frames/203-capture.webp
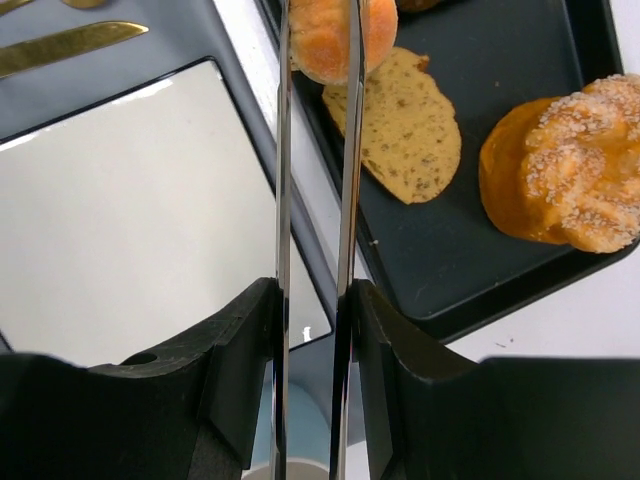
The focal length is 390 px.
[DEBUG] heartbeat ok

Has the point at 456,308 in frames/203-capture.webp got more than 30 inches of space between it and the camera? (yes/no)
no
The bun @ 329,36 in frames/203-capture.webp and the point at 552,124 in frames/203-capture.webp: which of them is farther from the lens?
point at 552,124 in frames/203-capture.webp
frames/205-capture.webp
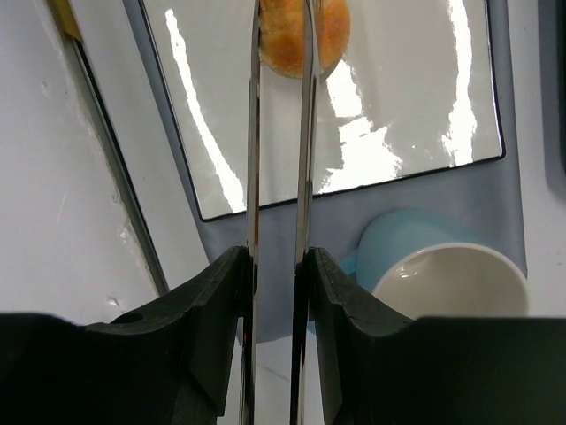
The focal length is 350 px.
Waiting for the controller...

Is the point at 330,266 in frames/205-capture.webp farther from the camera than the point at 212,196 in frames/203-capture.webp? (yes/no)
no
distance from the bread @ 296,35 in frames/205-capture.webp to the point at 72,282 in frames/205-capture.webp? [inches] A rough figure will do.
11
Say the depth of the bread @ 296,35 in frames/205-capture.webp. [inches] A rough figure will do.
7
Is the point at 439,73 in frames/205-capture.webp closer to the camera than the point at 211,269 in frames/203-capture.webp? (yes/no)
yes
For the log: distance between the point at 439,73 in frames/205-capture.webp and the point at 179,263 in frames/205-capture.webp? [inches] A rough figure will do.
10
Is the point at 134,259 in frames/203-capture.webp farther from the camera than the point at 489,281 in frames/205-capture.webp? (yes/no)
yes
